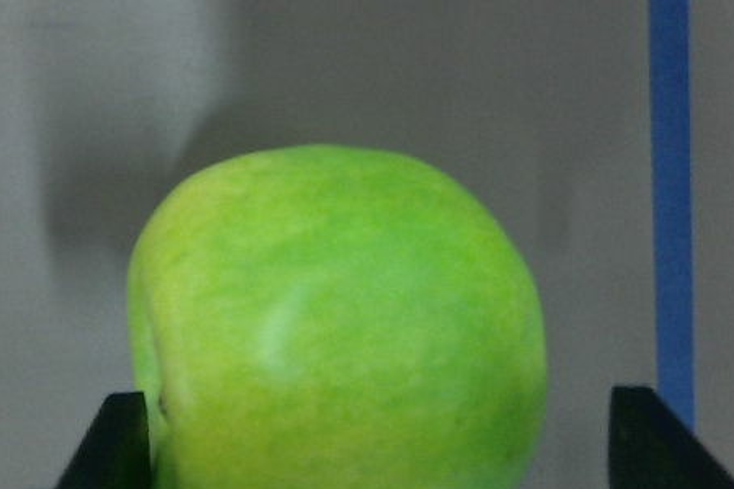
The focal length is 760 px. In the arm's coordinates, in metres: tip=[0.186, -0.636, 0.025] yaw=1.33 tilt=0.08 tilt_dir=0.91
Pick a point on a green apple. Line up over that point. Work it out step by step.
Green apple: at (337, 323)
Spot straight below the gripper: (373, 405)
Gap right in the picture ≈ -0.008 m
Gap up in the picture ≈ 0.026 m
Picture right, in the arm's axes = (cos(yaw), sin(yaw)) = (cos(1.33), sin(1.33)) = (0.238, 0.971)
Picture up, in the arm's axes = (-sin(yaw), cos(yaw)) = (-0.971, 0.238)
Move = gap right × picture right + gap up × picture up = -0.008 × (0.238, 0.971) + 0.026 × (-0.971, 0.238) = (-0.027, -0.002) m
New position = tip + move = (0.186, -0.636) + (-0.027, -0.002) = (0.159, -0.638) m
Distance to move = √((-0.027)² + (-0.002)²) = 0.027 m
Lined up before the move (within 0.02 m)? 0.027 ≥ 0.02, so no
